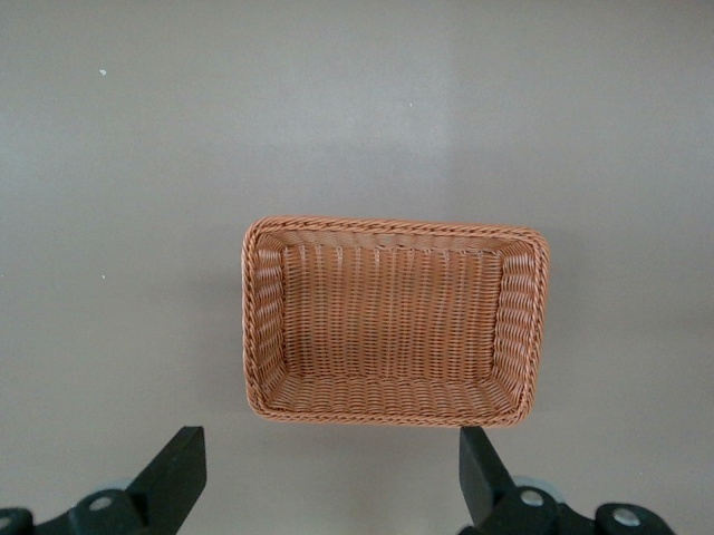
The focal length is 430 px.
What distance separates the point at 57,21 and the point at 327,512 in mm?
696

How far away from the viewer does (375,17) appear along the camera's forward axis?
1.601 ft

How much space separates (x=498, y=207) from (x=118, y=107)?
0.467m

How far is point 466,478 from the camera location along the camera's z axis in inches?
5.51

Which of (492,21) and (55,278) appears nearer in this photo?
(492,21)

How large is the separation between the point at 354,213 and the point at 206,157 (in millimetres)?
188

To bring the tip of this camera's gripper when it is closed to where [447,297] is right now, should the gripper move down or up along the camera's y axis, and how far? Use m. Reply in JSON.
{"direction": "up", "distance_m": 0.031}

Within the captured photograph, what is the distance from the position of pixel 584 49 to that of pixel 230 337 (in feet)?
1.801

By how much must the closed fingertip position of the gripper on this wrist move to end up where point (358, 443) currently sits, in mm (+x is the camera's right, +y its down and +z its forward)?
(8, 168, 418)

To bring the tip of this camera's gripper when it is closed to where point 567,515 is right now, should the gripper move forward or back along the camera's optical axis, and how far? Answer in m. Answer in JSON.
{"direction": "back", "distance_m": 0.062}

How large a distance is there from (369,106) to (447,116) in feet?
0.305

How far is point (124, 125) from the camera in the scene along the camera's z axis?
50.6 cm

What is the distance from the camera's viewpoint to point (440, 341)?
1.806 feet

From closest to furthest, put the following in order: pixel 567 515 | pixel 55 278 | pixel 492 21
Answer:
1. pixel 567 515
2. pixel 492 21
3. pixel 55 278

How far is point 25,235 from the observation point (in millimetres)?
528

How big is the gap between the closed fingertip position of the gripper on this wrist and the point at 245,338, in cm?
34.3

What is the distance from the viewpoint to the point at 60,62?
493mm

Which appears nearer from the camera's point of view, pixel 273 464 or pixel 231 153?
pixel 231 153

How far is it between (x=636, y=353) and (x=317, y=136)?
19.54 inches

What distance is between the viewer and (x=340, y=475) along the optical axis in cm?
59.0

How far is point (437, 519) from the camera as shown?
605 mm

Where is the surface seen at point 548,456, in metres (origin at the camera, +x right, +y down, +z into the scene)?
(0.258, 0.253, 0.589)

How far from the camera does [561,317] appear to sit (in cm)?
55.4

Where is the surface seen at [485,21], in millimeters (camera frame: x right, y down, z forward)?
(143, -287, 490)

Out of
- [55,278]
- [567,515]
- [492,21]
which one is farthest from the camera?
[55,278]

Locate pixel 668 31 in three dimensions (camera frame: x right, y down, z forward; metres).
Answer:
(0.355, -0.277, 0.494)

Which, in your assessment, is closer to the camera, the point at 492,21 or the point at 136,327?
the point at 492,21
